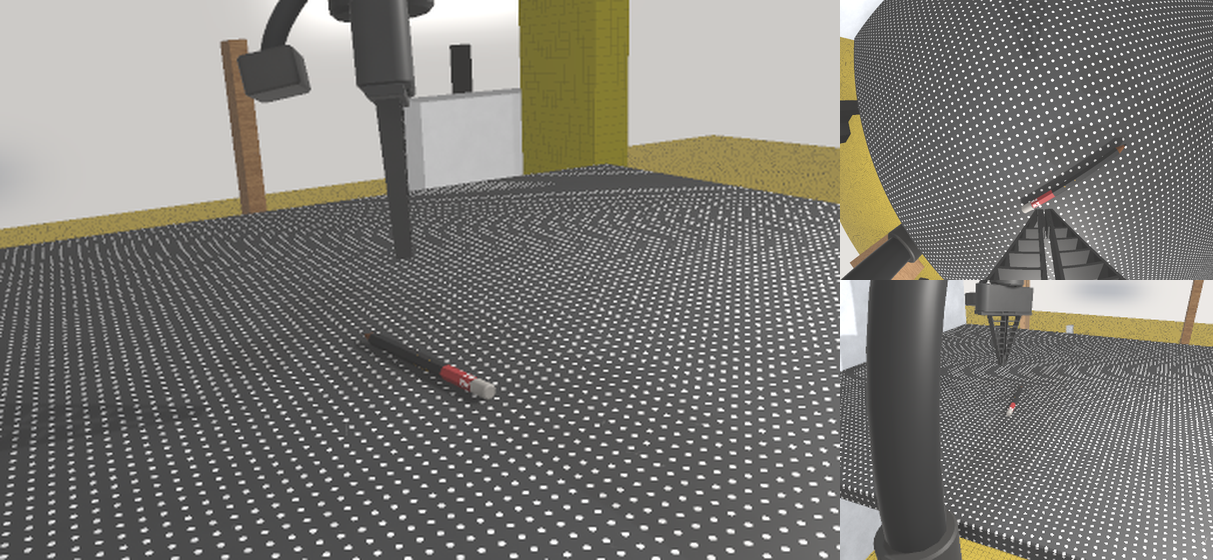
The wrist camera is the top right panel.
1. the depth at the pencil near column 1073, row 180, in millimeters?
183 mm
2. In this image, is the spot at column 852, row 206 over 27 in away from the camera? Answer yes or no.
yes
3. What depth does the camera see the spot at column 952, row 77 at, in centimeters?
19.7 cm
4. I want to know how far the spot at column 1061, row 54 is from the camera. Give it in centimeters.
17.4 cm
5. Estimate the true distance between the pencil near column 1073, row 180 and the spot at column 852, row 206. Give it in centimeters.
287.0 cm
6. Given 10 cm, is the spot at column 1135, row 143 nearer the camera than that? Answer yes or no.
no
